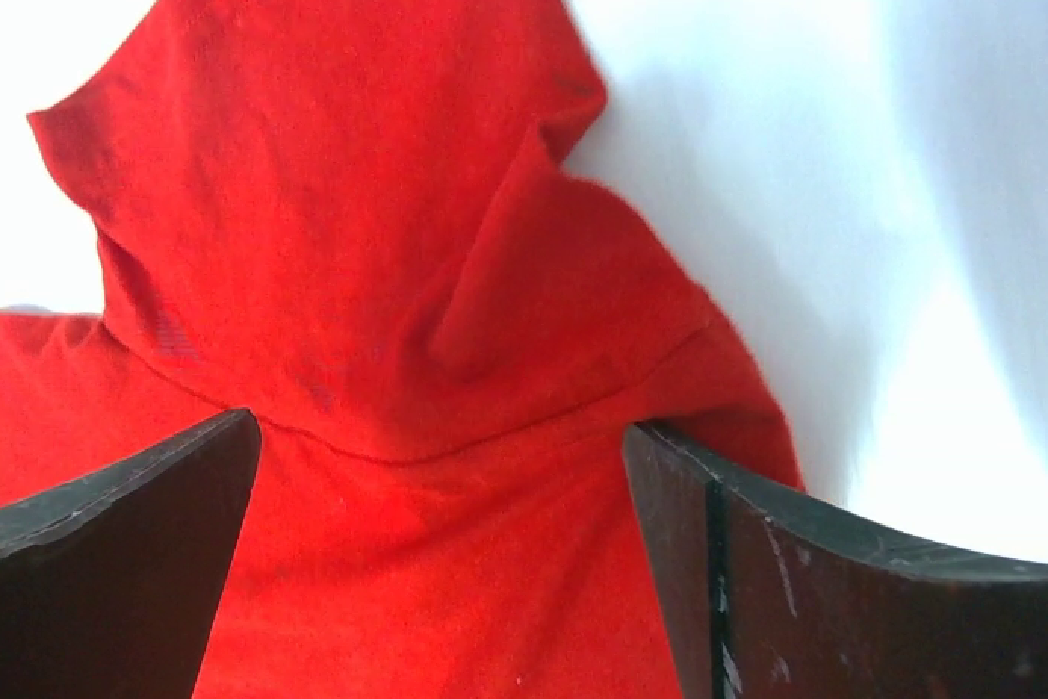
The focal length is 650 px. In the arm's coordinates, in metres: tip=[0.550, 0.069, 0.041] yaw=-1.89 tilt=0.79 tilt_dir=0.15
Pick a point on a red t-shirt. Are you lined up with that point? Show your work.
Red t-shirt: pixel (380, 283)
Spot straight below the gripper: (488, 400)
Gap right in the picture ≈ -0.032 m
Gap up in the picture ≈ 0.030 m
Picture right, in the arm's axes = (cos(yaw), sin(yaw)) = (cos(-1.89), sin(-1.89)) = (-0.314, -0.949)
Picture up, in the arm's axes = (-sin(yaw), cos(yaw)) = (0.949, -0.314)
Move = gap right · picture right + gap up · picture up = -0.032 · (-0.314, -0.949) + 0.030 · (0.949, -0.314) = (0.039, 0.021) m
Target = tip + move = (0.550, 0.069) + (0.039, 0.021) = (0.589, 0.090) m
Length of the move = √(0.039² + 0.021²) = 0.044 m
Lined up (within 0.02 m)? 0.044 ≥ 0.02, so no
